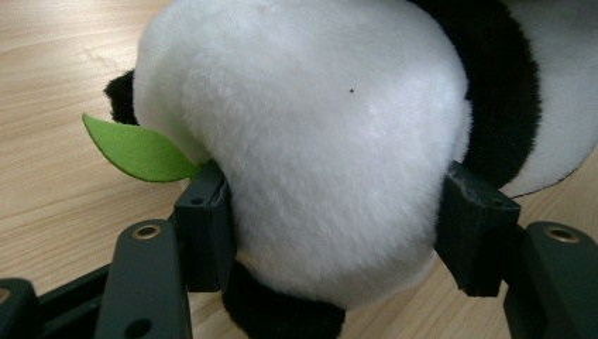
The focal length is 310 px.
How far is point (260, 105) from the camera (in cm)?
8.9
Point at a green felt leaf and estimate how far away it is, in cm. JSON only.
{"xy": [136, 150], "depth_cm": 11.8}
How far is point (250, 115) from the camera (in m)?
0.089
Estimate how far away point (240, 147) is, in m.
0.079
